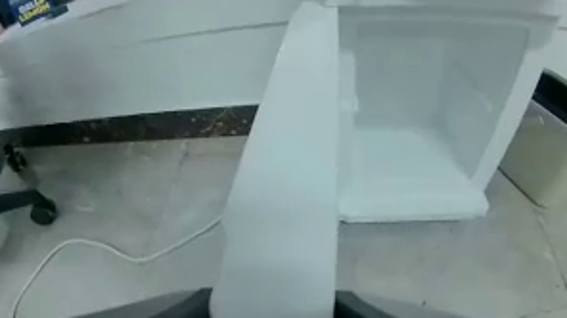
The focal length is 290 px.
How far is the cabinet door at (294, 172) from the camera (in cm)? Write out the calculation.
Physical size: about 4.4 cm
Endpoints: (237, 166), (338, 177)
Size in pixels = sqrt((338 - 237)^2 + (177 - 166)^2) = 102 px
Depth = focal length * physical size / size in pixels = 290 * 4.4 / 102 = 12.5 cm
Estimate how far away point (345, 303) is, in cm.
9.0
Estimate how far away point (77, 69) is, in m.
0.671
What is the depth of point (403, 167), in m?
0.534
